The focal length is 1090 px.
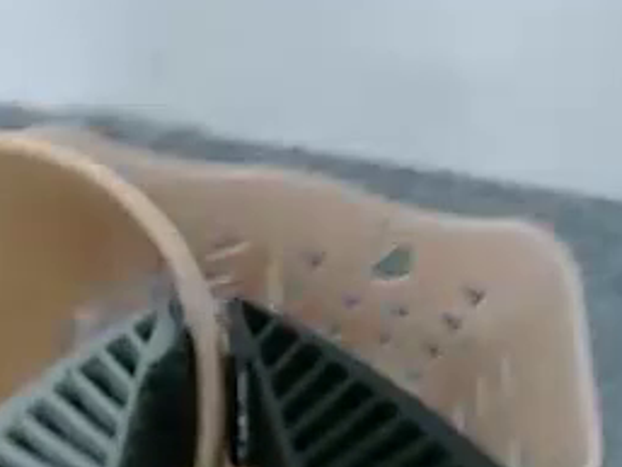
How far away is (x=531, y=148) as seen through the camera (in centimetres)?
50.8

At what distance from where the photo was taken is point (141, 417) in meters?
0.106

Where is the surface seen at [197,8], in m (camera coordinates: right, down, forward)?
(-0.046, -0.091, 0.440)

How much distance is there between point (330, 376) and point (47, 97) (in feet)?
1.249

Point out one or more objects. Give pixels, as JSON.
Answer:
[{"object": "basket", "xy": [480, 313]}]

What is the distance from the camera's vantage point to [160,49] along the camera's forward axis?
454 millimetres

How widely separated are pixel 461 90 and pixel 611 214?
0.097 metres

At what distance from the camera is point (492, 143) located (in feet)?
1.655

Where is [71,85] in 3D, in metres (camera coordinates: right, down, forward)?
(-0.102, -0.063, 0.463)

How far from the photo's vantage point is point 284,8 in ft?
1.451

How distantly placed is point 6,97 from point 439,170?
0.652ft

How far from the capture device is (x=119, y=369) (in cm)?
11.2

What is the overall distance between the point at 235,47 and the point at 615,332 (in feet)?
0.664

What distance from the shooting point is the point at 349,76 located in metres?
0.472

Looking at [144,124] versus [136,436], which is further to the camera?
[144,124]

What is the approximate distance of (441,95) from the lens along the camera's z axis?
1.579ft
